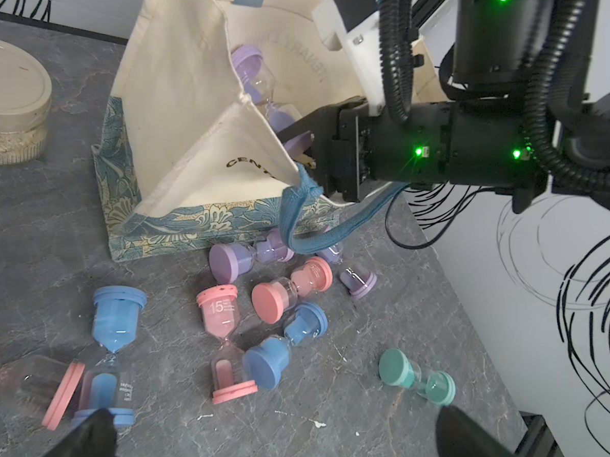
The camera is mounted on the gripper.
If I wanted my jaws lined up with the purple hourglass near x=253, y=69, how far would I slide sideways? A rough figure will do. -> Around 1in to the left.
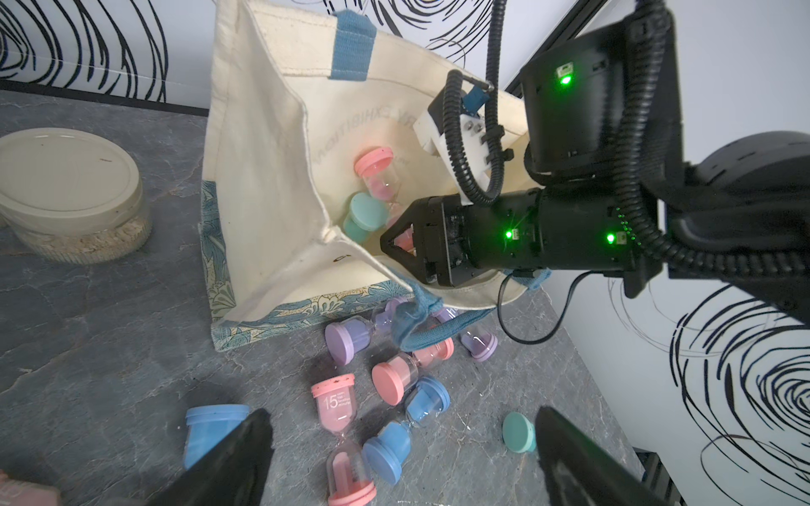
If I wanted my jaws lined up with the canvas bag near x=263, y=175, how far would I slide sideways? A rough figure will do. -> Around 3in to the left.
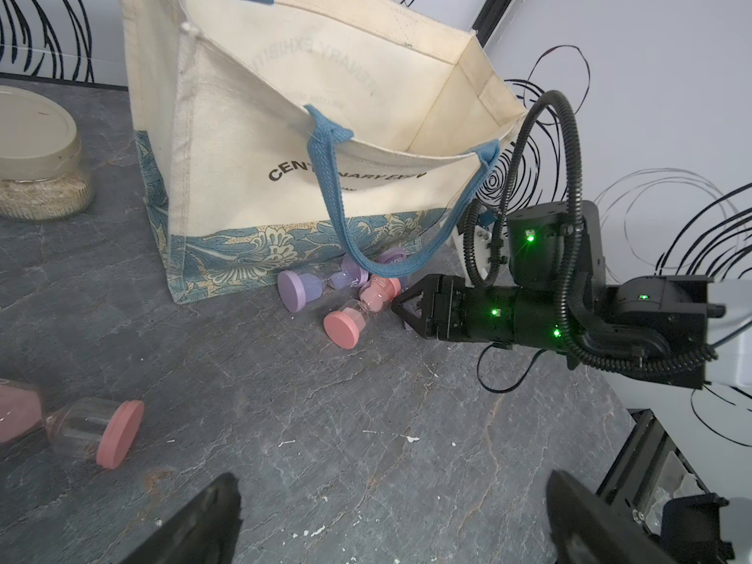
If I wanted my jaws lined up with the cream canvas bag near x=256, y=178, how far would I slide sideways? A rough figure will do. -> Around 4in to the left.
